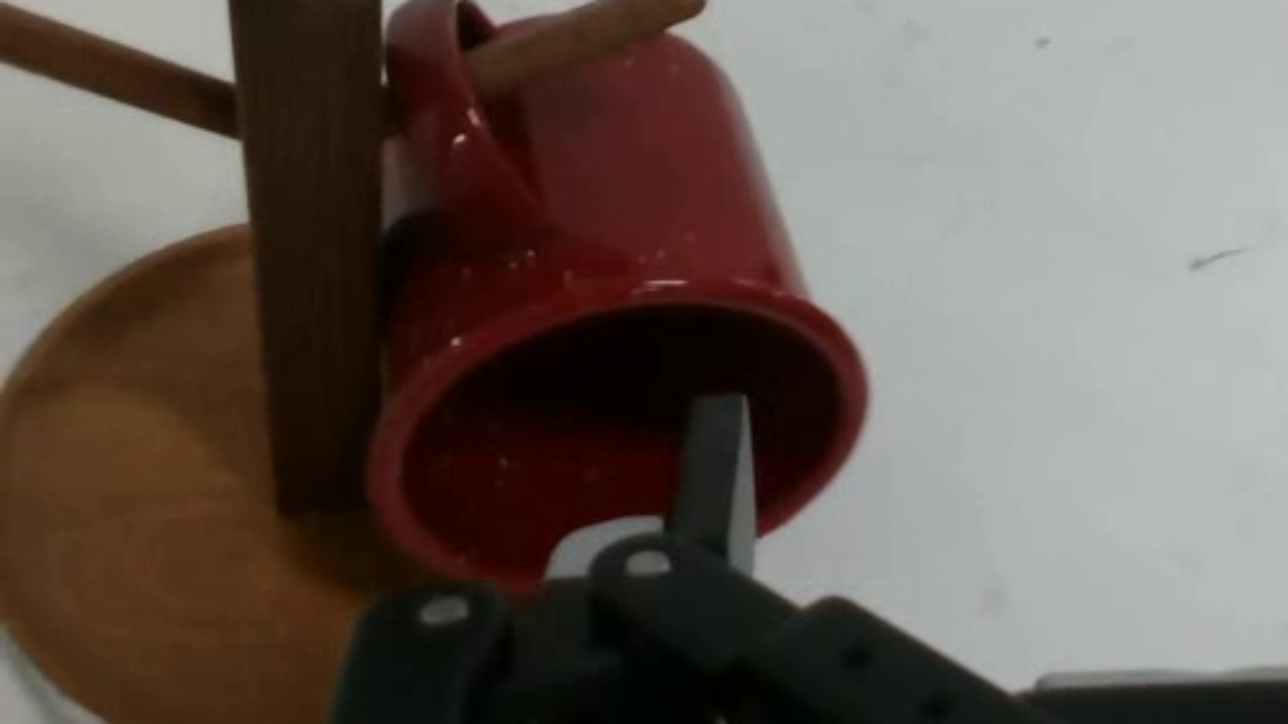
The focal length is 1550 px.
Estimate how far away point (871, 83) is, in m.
0.50
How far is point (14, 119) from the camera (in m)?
0.43
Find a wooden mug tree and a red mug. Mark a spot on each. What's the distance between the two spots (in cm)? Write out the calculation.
Wooden mug tree: at (287, 16), depth ≈ 24.2 cm
Red mug: at (604, 274), depth ≈ 27.4 cm
Difference across the image ≈ 6.0 cm
Depth difference = 27.4 - 24.2 = 3.2 cm
Distance = √(difference across the image² + depth difference²) = √(6.0² + 3.2²) = 6.8 cm
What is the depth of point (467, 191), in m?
0.28
